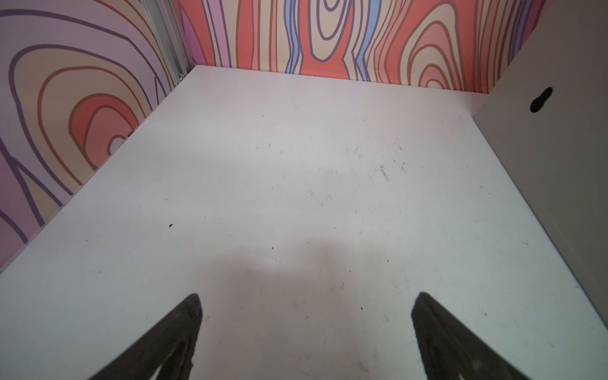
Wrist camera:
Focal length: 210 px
> Please report the distance between the lens and the spot at 76,170. [cm]
approx. 26.3cm
> How much farther away does the spot at 178,41 sit than the spot at 328,334 in cm?
approx. 23.4cm
> which of the spot at 187,341 and the spot at 491,45 does the camera see from farther away
the spot at 491,45
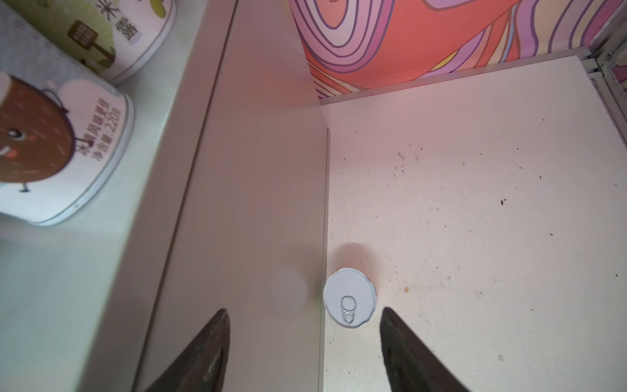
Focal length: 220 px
> Please report the distance between the lens and the spot at 155,258. [cm]
approx. 9.1cm
> which of the spot at 153,194 and the spot at 551,122 does the camera see from farther away
the spot at 551,122
